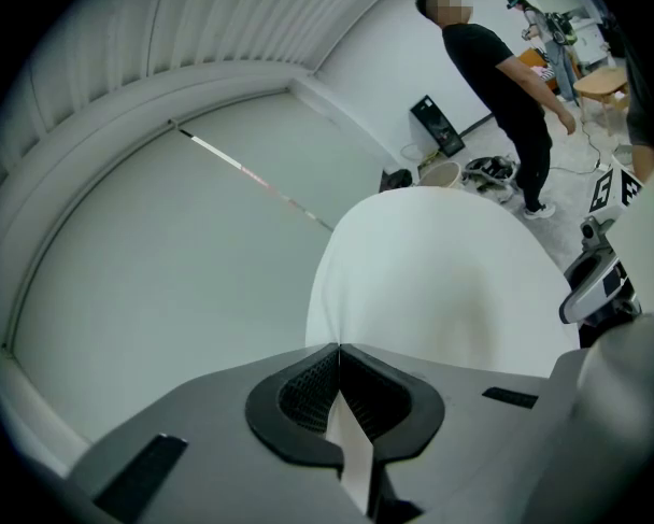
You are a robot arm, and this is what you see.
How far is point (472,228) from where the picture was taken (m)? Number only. 0.159
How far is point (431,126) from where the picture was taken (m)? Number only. 1.912
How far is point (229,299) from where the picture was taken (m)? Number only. 0.664
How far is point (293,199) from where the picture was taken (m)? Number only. 1.047
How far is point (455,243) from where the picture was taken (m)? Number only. 0.163
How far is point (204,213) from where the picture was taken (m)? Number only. 0.713
